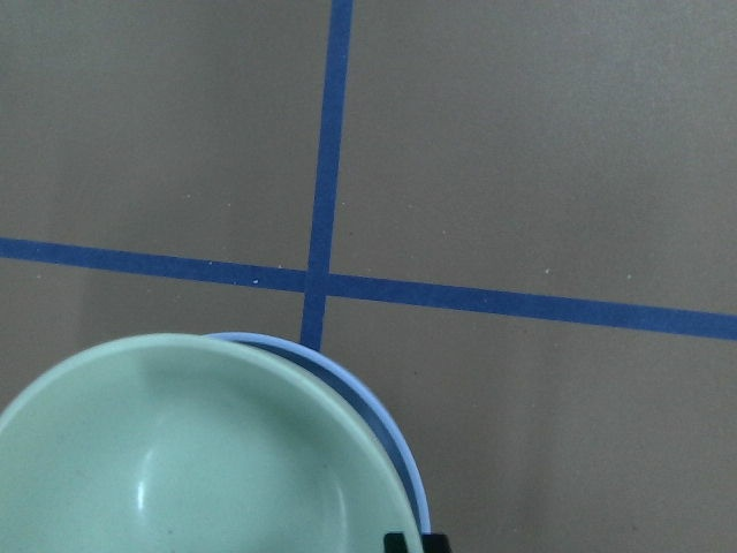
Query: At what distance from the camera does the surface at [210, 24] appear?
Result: 250 millimetres
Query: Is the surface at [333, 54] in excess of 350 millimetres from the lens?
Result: nope
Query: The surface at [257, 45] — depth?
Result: 246 millimetres
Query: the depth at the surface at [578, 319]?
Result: 221 millimetres
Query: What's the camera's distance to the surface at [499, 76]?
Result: 229 millimetres
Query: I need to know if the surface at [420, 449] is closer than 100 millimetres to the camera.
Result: nope
